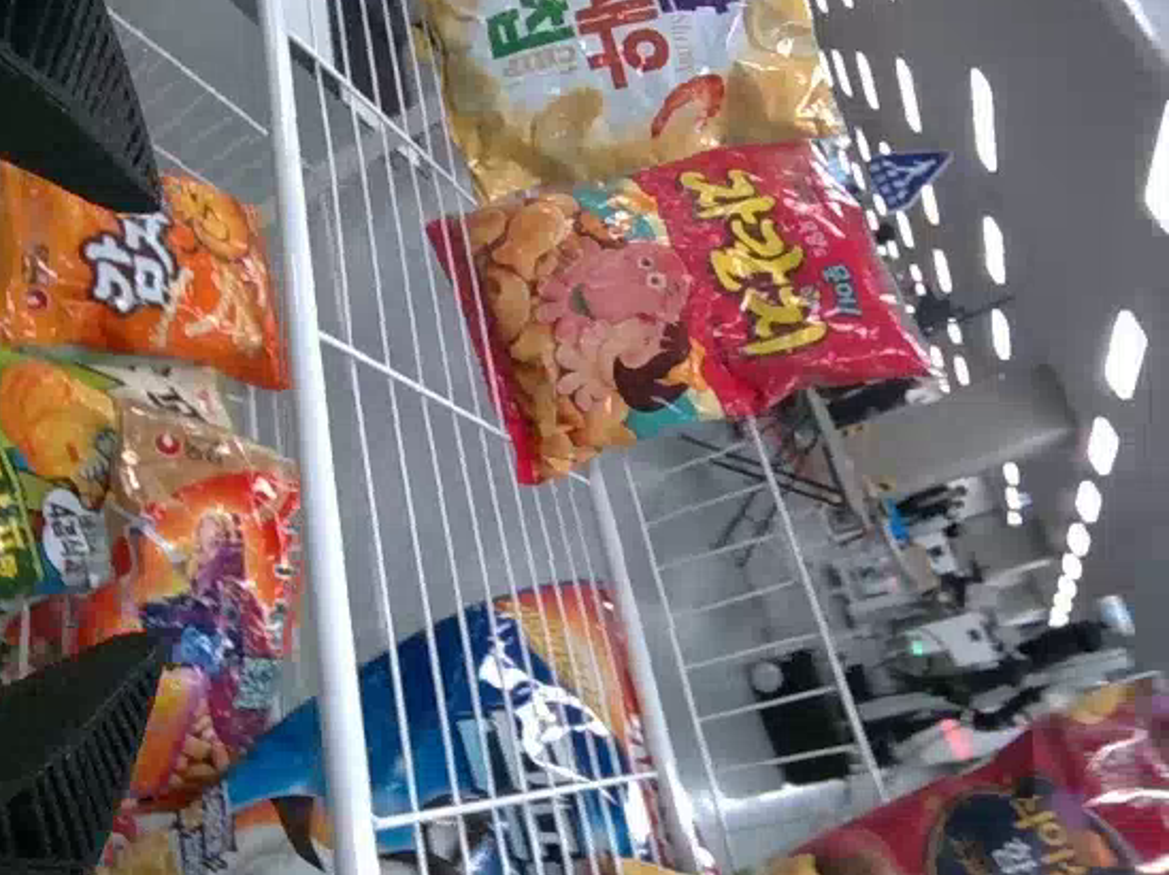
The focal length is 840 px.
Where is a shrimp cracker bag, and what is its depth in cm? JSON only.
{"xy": [603, 56], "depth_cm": 50.2}
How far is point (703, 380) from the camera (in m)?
0.42
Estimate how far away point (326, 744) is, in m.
0.24
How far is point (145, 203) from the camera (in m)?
0.15
